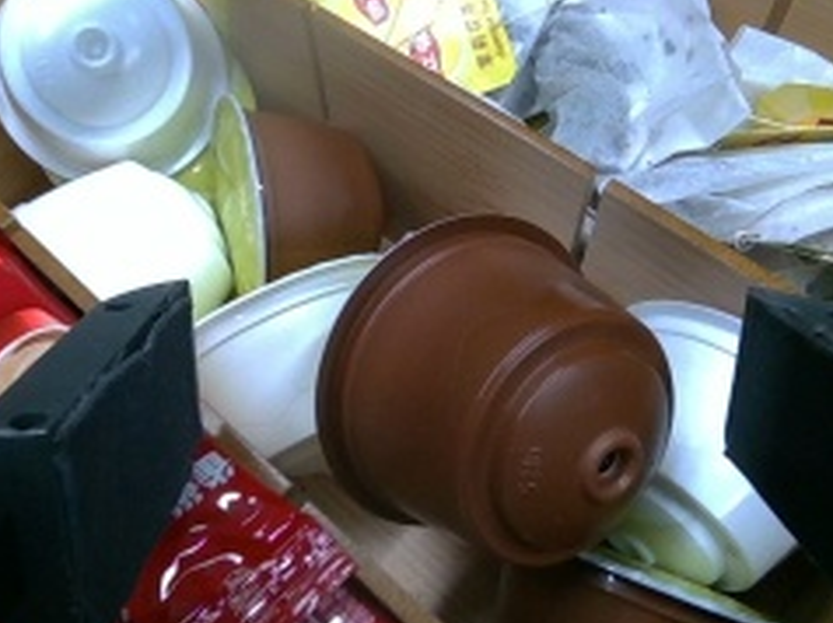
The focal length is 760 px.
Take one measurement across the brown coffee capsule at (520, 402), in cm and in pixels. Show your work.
Real size ≈ 4.8 cm
Endpoints: (341, 313), (654, 469)
Apparent size = √((654 − 341)² + (469 − 313)²) = 350 px
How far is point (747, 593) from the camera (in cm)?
12.1
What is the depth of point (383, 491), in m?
0.112
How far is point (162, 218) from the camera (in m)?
0.151
